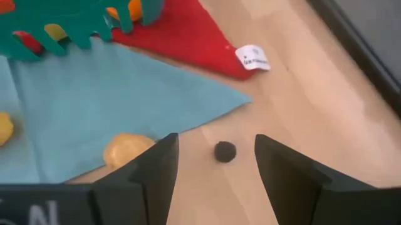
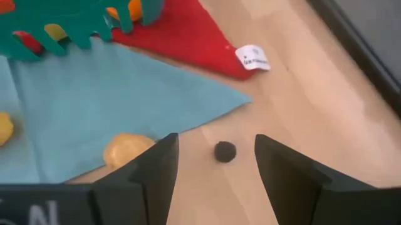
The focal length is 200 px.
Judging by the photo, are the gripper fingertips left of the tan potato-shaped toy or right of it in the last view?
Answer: right
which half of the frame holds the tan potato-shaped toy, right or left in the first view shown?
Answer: left
